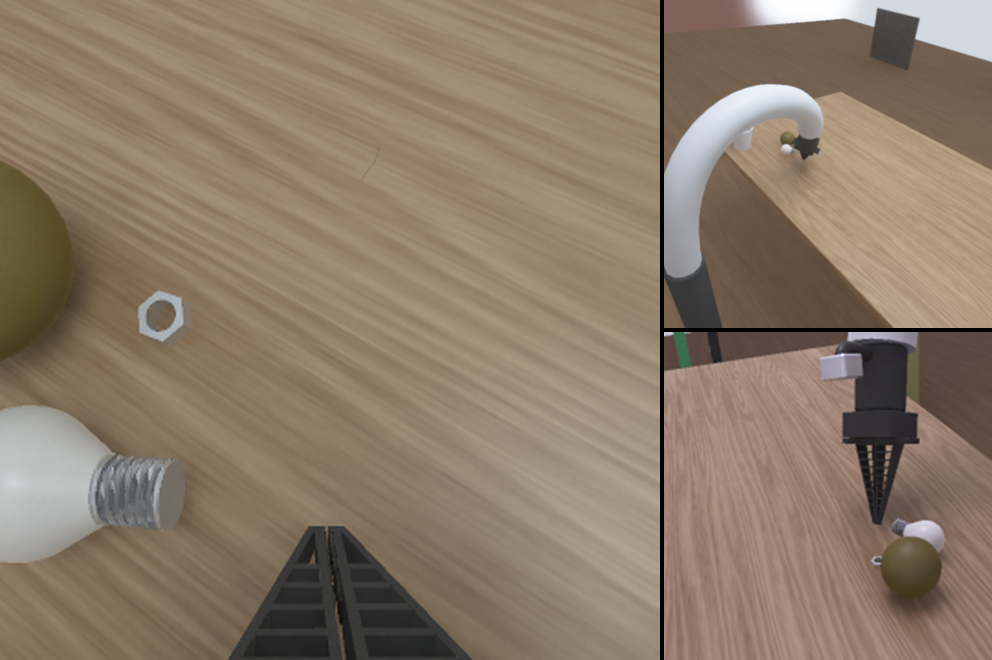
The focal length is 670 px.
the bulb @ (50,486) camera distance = 14.5 centimetres
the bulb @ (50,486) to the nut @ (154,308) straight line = 5.7 centimetres
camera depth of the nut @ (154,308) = 18.3 centimetres
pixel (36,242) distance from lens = 15.7 centimetres
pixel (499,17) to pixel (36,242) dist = 14.0 centimetres
